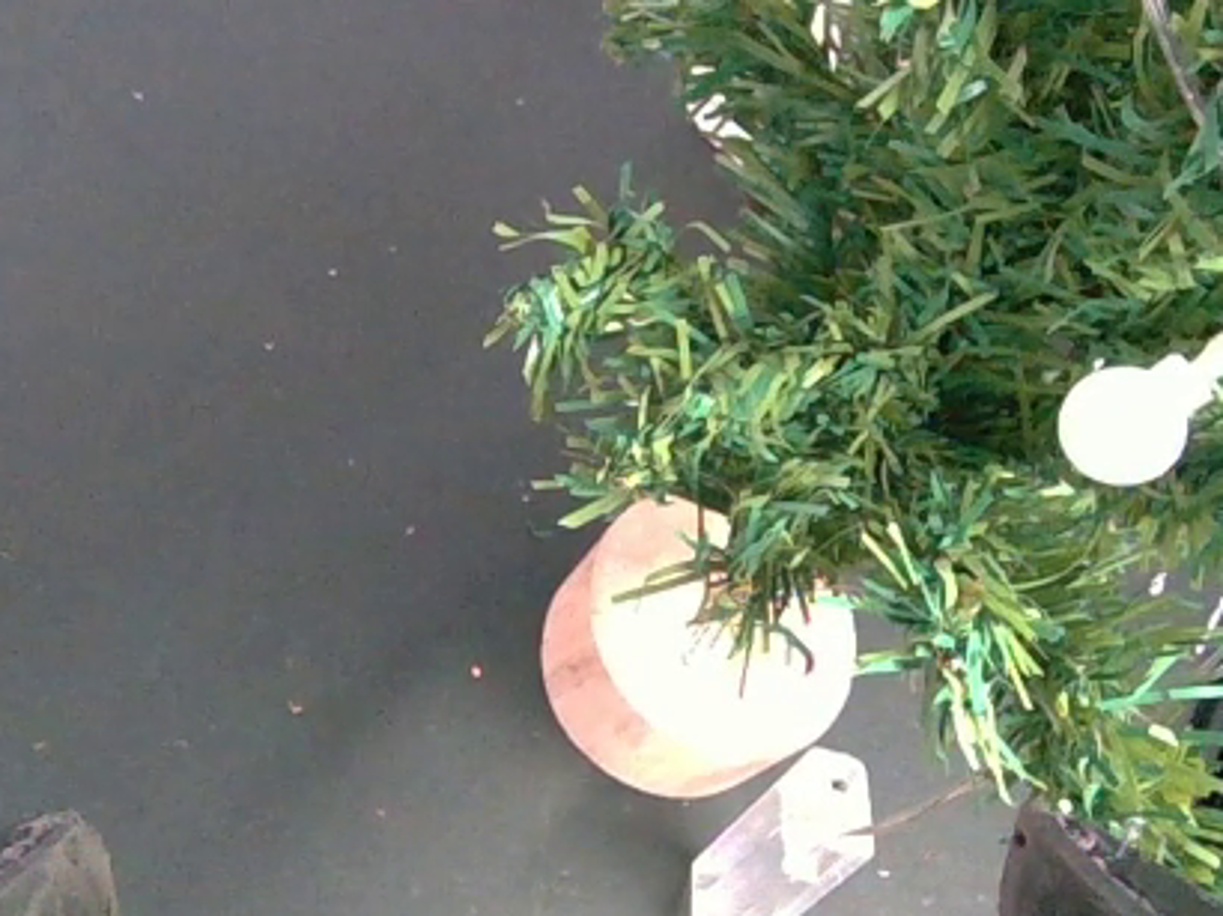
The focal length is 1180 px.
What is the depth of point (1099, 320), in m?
0.208
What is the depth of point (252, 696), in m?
0.366
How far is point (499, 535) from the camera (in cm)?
42.0
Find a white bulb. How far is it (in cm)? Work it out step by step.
Location: (1129, 413)
Endpoints: (1059, 435), (1189, 416)
Size in the image = √((1189 − 1059)² + (435 − 416)²) = 131 px
Real size ≈ 1.6 cm
Depth = focal length × real size / size in the image = 1180 × 1.6 / 131 = 14.4 cm
